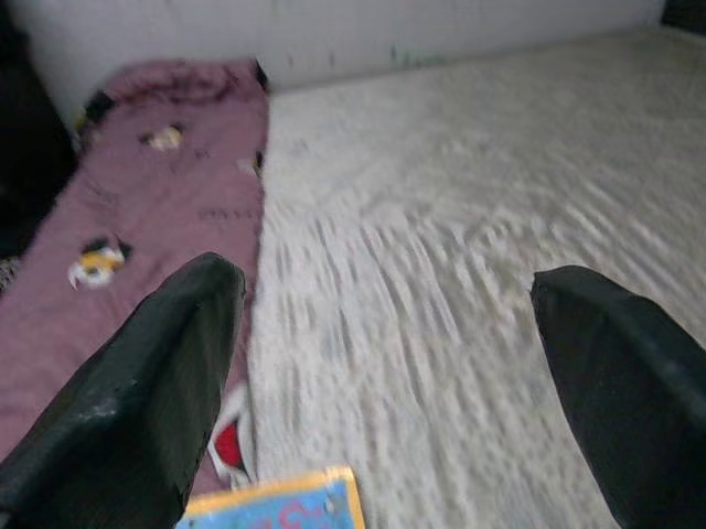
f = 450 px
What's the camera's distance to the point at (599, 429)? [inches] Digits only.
3.1

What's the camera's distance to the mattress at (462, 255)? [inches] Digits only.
26.8

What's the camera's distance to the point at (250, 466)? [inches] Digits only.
17.8

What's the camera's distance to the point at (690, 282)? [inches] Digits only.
23.0

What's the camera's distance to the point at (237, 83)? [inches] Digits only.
47.5

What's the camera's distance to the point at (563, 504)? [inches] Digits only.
15.9

